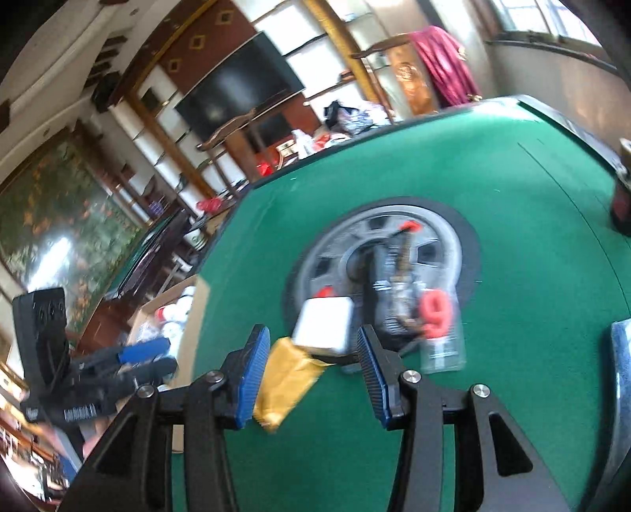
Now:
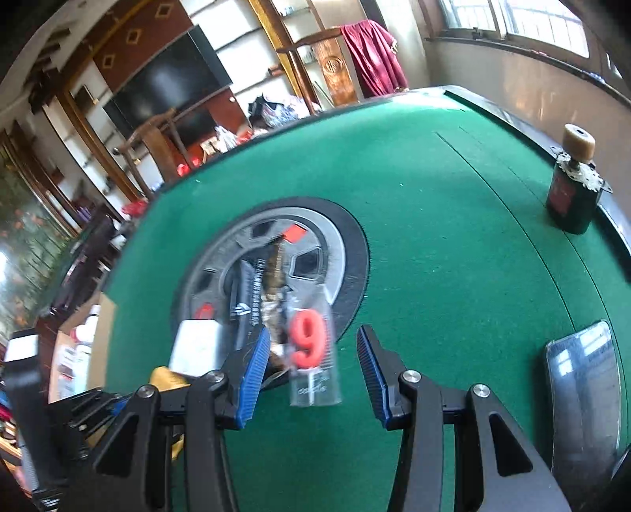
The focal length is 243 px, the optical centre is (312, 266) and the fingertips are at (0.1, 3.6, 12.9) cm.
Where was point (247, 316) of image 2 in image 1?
[388, 292]
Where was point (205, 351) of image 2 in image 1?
[337, 324]
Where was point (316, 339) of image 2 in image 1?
[444, 314]
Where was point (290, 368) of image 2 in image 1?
[419, 338]
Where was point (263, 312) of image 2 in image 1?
[393, 291]
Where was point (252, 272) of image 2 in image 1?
[385, 256]
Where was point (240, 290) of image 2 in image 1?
[377, 270]
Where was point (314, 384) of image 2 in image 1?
[443, 351]
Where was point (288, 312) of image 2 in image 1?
[417, 292]
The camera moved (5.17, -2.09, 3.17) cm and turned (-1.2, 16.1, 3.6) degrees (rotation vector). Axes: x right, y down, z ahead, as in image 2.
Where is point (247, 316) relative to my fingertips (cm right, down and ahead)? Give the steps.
Same point in image 1: (388, 292)
Lens distortion: small
Corrected for the turn = (388, 292) rotated by (1.2, -16.1, -3.6) degrees = (319, 283)
Parallax in x = 319 − 247 = 72 px
Pixels from centre = 319 − 312 = 7 px
Depth = (focal length × move right − pixels from centre × move ahead) / parallax = (243 × 5.17 − 7 × 3.17) / 72 = (1256.31 − 22.19) / 72 = 1234.12 / 72 = 17.1 cm
Right of the camera ≈ -4.8 cm
Down from the camera ≈ 3.7 cm
From the fingertips = (right, down, depth) − fingertips = (-4.8, 3.7, 17.1) − (0.1, 3.6, 12.9) = (-4.9, 0.1, 4.2) cm
Between the fingers? no
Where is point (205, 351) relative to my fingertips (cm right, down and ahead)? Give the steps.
Same point in image 1: (337, 324)
Lens distortion: too large to triangulate
Estimated depth ≈ 17.0 cm
Right of the camera ≈ -8.4 cm
Down from the camera ≈ 6.7 cm
From the fingertips = (right, down, depth) − fingertips = (-8.4, 6.7, 17.0) − (0.1, 3.6, 12.9) = (-8.5, 3.1, 4.1) cm
Between the fingers? no
